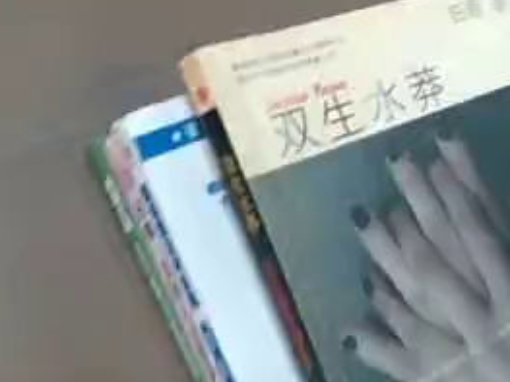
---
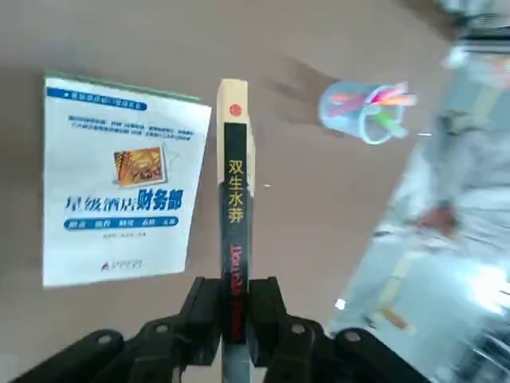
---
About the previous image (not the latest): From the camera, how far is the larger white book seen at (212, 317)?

It's about 268 millimeters away.

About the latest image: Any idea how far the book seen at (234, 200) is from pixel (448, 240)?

Roughly 1313 millimeters in a straight line.

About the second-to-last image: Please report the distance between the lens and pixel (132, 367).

I'd say 297 millimeters.

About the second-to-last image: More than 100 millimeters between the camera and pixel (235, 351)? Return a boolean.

True

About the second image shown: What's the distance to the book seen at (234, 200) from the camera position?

Depth: 126 millimeters.

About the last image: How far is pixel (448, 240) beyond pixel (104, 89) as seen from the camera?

Looks like 875 millimeters.

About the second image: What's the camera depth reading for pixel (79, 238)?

361 millimeters, roughly.

